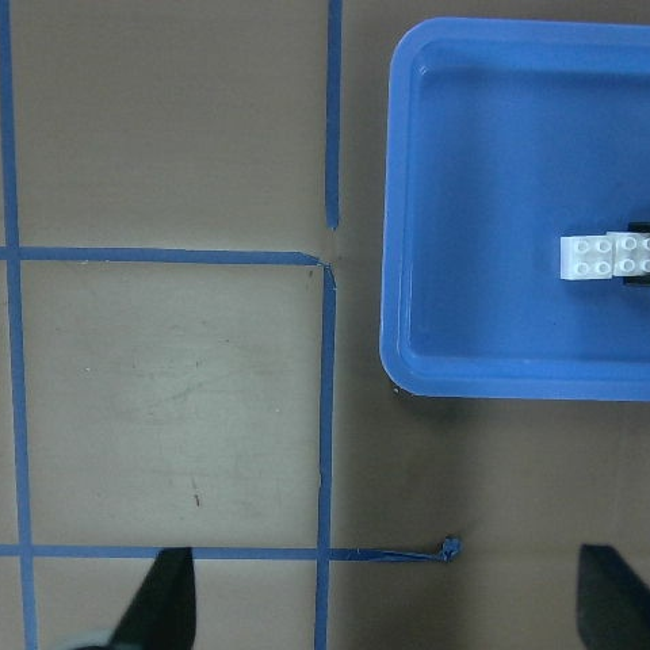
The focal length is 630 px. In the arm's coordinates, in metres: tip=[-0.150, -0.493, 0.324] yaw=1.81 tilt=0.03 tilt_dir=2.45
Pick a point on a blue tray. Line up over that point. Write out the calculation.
Blue tray: pixel (536, 132)
Spot straight below the gripper: (348, 362)
Error right in the image: about 0.143 m
Error up in the image: about 0.172 m
Image right, in the arm's axes = (cos(yaw), sin(yaw)) = (cos(1.81), sin(1.81)) = (-0.237, 0.972)
Image up, in the arm's axes = (-sin(yaw), cos(yaw)) = (-0.972, -0.237)
Move = error right * image right + error up * image up = 0.143 * (-0.237, 0.972) + 0.172 * (-0.972, -0.237) = (-0.201, 0.098) m
New position = tip + move = (-0.150, -0.493) + (-0.201, 0.098) = (-0.351, -0.395) m
Length of the move = sqrt((-0.201)^2 + 0.098^2) = 0.224 m
Already lined up (within 0.02 m)? 0.224 >= 0.02, so no
